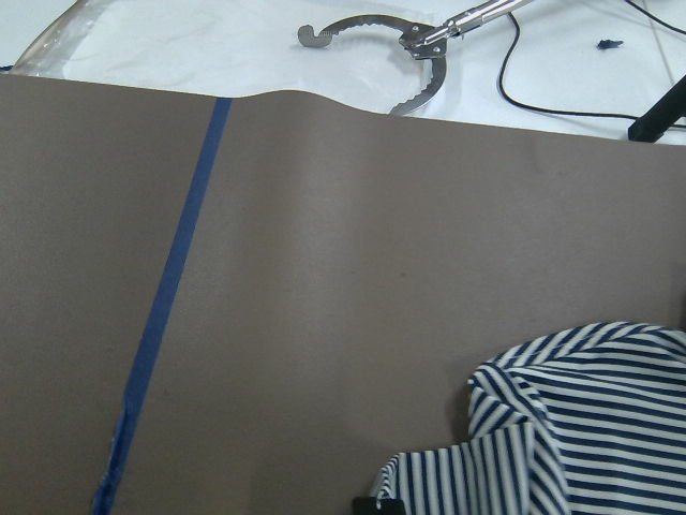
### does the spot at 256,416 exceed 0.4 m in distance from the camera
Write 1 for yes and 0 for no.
0

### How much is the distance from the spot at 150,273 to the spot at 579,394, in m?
approx 0.223 m

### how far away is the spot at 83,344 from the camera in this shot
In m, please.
That's 0.240 m.

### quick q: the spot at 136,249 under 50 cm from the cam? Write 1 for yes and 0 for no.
1

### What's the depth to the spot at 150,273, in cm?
The depth is 26.1 cm.

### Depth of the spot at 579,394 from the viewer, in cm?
Roughly 23.9 cm from the viewpoint.

